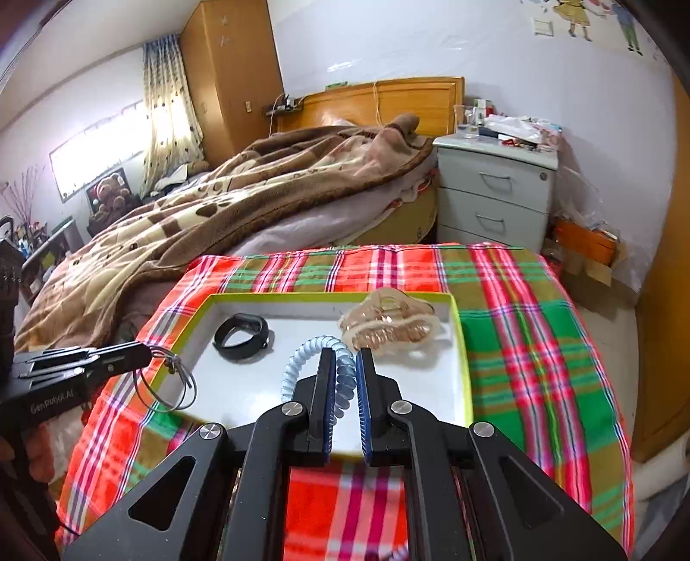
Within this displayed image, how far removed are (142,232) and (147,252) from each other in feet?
1.070

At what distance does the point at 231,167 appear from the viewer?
44.94 inches

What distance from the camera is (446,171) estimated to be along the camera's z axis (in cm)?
74.8

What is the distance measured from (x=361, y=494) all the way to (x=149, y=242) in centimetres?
90.9

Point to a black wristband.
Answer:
(242, 335)

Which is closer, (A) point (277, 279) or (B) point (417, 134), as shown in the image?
(A) point (277, 279)

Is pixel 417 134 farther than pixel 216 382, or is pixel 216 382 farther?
pixel 417 134

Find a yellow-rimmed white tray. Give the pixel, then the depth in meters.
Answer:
(459, 345), 0.198 meters

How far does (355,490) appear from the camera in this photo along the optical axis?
14.5 centimetres

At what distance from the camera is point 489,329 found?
0.233 meters

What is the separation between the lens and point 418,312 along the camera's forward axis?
21.7 cm

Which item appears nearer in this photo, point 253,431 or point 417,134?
point 253,431

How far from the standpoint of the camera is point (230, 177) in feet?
3.177

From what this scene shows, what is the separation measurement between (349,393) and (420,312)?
12.0cm

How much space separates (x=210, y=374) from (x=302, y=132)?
1.332 m

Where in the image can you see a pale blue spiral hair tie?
[305, 354]

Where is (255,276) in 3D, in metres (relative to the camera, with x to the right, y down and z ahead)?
(-0.124, -0.018, 0.361)

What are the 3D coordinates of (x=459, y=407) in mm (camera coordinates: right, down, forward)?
(87, 88, 171)

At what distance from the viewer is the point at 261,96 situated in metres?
1.549

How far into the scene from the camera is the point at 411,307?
0.220m
